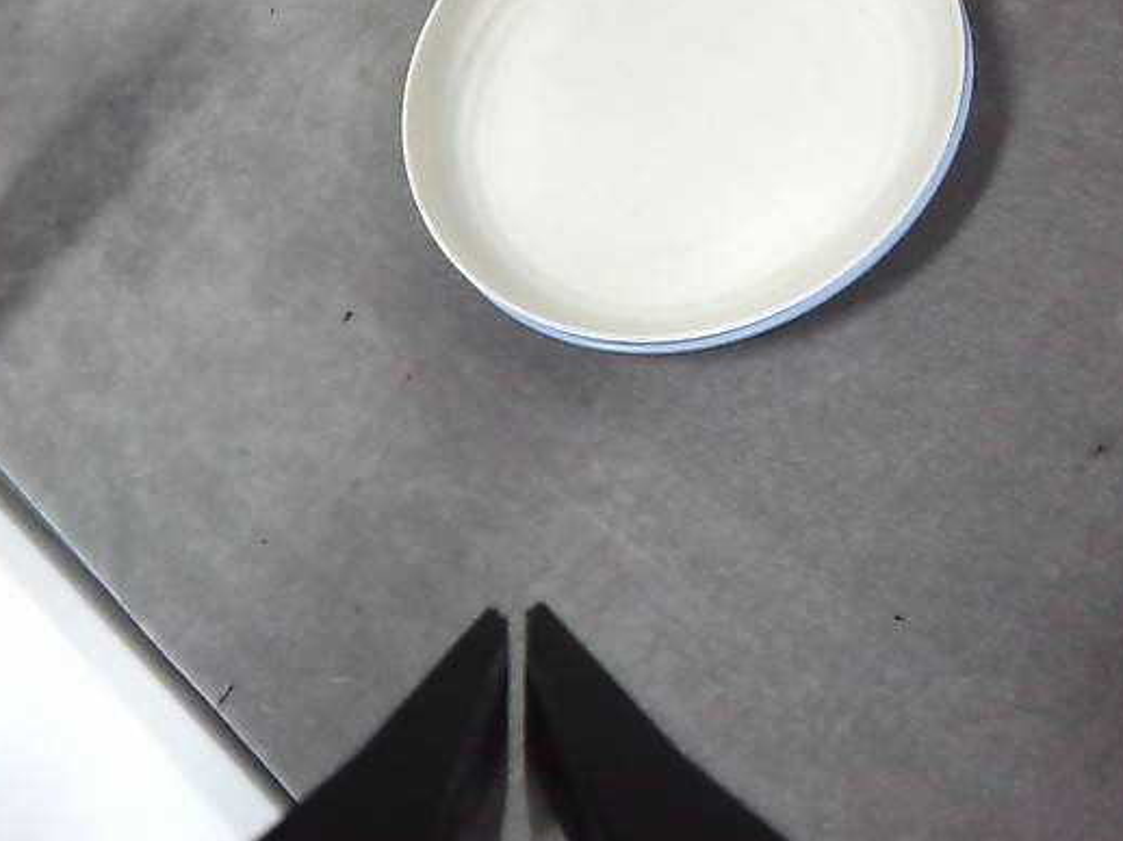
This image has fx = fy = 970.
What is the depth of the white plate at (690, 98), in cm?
35.4
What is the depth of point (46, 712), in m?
0.401
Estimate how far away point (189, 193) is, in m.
0.468
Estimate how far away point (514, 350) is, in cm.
38.1
